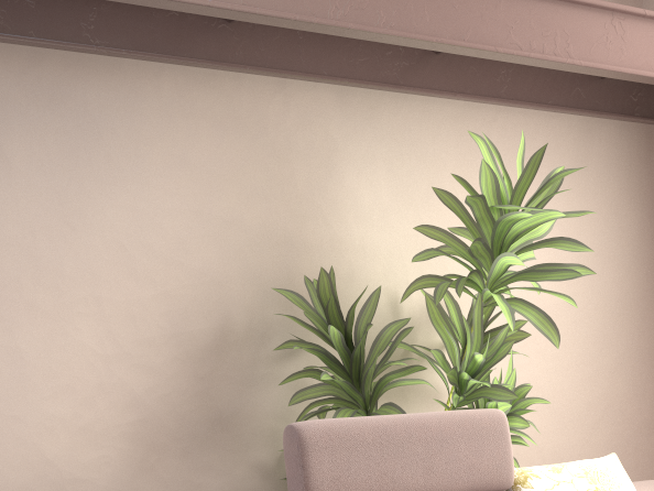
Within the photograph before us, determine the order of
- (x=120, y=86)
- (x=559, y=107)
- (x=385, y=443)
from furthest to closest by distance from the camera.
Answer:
1. (x=559, y=107)
2. (x=120, y=86)
3. (x=385, y=443)

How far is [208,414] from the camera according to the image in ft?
11.8

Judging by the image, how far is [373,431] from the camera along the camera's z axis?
288 centimetres

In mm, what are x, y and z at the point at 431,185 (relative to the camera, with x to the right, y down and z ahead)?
(406, -220, 4115)

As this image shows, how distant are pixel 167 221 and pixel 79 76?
0.52m

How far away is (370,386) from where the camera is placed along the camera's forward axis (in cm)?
344

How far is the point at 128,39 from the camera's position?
3463 mm

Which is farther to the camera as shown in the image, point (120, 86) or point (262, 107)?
point (262, 107)

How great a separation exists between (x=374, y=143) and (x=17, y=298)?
4.86ft

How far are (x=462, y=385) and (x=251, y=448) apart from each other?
2.80 ft

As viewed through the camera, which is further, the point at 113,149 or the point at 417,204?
the point at 417,204

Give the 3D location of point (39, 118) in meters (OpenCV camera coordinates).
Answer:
(-0.91, -0.39, 3.32)

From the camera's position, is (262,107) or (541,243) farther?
(262,107)

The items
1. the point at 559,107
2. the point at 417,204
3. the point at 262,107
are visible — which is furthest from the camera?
the point at 559,107

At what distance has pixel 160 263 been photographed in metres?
3.51

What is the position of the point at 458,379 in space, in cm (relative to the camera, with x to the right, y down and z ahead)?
(44, 44, 335)

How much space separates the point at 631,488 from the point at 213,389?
59.0 inches

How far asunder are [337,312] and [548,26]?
111 centimetres

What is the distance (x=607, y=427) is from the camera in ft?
15.3

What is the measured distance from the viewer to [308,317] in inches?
144

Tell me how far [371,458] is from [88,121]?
1.45 m

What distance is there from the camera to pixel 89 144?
11.2ft

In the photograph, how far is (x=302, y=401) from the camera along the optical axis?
3588 millimetres
